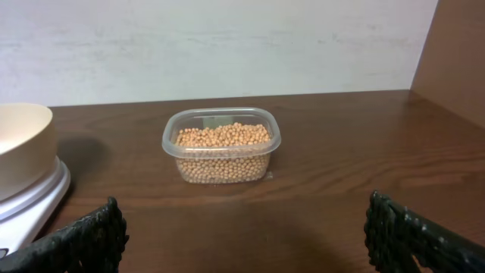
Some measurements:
Which sideways direction, as seen in the image, moves the gripper away from the bowl at [31, 151]?
[a] right [b] left
[a]

Tell me: does a rightward step of the gripper take it toward the scale at [27, 208]?
[a] Yes [b] No
[b]

After the gripper moves 6 cm in its pointing direction, are the fingertips beyond the point level with the scale at [27, 208]?
[a] No [b] Yes
[a]

